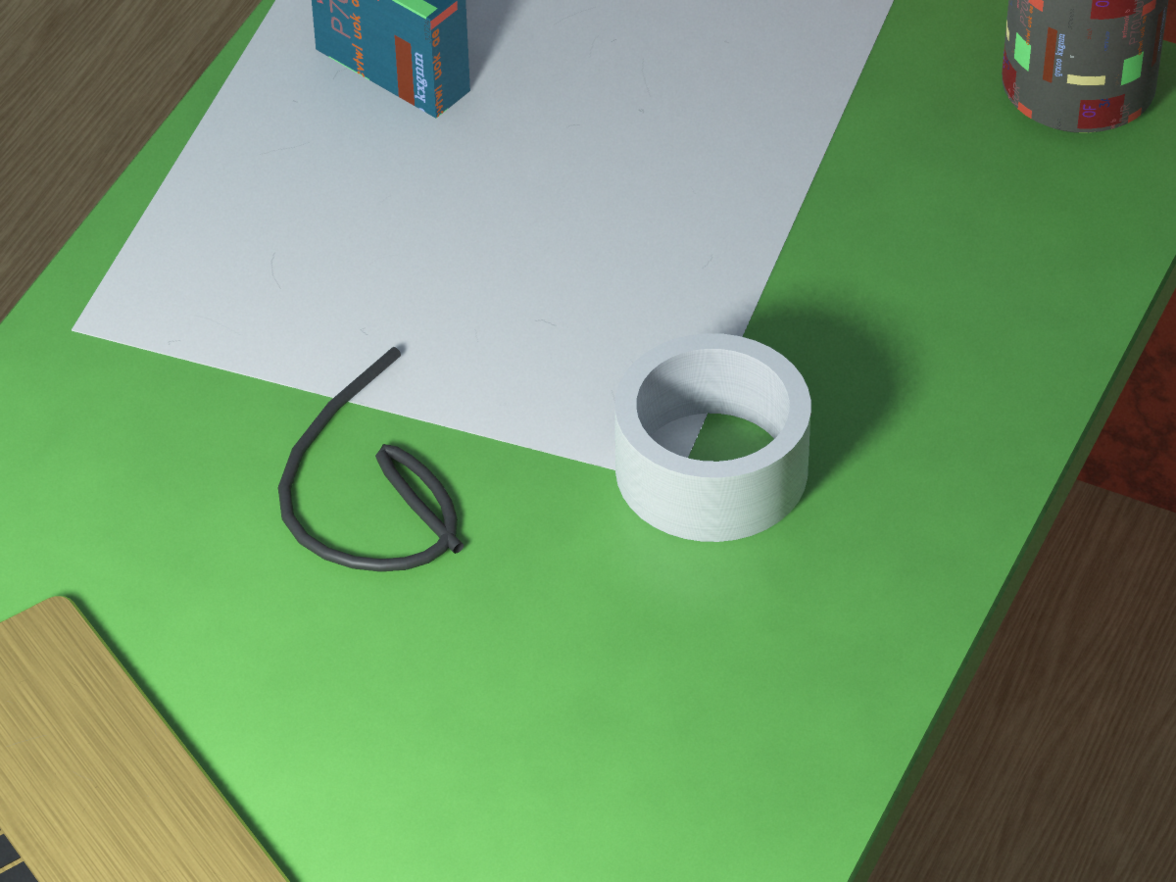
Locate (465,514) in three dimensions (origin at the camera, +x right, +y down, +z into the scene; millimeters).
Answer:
(-61, 37, 1831)

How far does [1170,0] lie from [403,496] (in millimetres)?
885

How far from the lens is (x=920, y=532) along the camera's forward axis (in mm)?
1819

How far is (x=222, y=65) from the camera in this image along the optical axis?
2.06 meters

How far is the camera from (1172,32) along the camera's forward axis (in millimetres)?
2512

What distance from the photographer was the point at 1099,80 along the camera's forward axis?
1.98 meters

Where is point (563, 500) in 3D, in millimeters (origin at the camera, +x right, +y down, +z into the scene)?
(-13, 30, 1837)

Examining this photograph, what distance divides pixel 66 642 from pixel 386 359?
0.791 ft

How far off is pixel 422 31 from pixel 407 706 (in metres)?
0.42

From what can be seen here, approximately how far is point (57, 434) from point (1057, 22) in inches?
22.52

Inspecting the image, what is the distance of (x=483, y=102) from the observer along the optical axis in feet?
6.67

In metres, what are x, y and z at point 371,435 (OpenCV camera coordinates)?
(-0.110, -0.003, 1.868)

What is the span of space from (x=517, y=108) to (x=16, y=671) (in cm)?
46.8

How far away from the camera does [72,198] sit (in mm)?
3100

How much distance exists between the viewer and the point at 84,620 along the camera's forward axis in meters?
1.77

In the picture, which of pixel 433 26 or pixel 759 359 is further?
pixel 433 26

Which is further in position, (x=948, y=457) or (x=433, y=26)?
(x=433, y=26)

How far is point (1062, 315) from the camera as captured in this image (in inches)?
75.53

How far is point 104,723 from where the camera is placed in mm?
1730

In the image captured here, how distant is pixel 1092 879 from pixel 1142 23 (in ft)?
2.81

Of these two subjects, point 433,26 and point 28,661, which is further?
point 433,26
